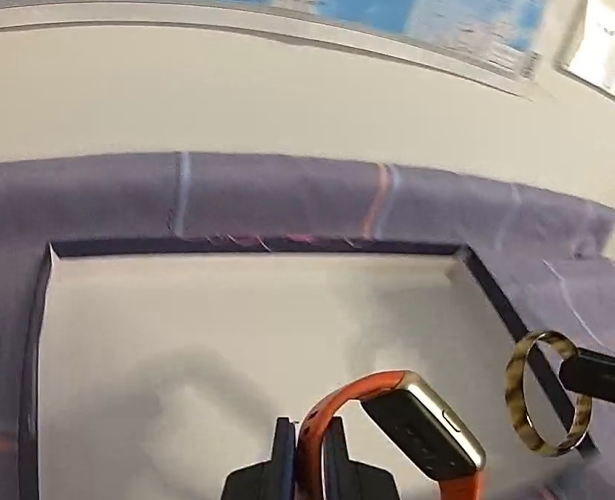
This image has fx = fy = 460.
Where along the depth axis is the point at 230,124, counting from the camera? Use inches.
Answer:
12.7
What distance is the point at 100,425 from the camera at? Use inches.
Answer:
7.4
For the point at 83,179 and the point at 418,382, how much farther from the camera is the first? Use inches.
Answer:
6.2
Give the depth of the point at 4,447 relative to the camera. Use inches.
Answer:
6.4
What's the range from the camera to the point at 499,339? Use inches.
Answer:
11.9
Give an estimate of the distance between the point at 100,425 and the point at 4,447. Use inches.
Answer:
2.0
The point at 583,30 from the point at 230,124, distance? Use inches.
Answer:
13.8
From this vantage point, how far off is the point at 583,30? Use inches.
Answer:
13.8
